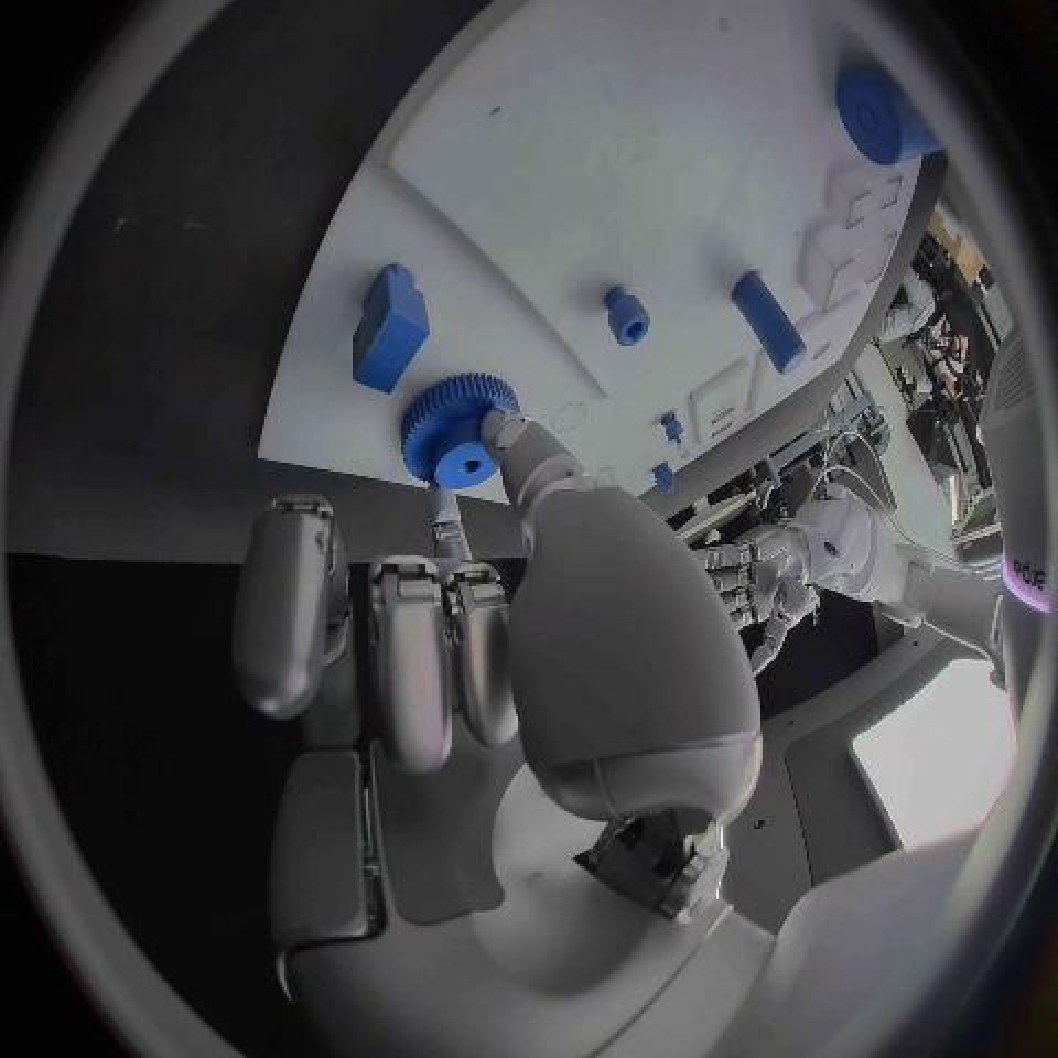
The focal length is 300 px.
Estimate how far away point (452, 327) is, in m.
0.10
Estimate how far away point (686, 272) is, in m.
0.09
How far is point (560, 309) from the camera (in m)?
0.09
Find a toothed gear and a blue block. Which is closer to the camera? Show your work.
Toothed gear: pixel (459, 426), depth ≈ 12.2 cm
Blue block: pixel (389, 325), depth ≈ 6.0 cm
Depths: 6.0 < 12.2
Closer to the camera: blue block
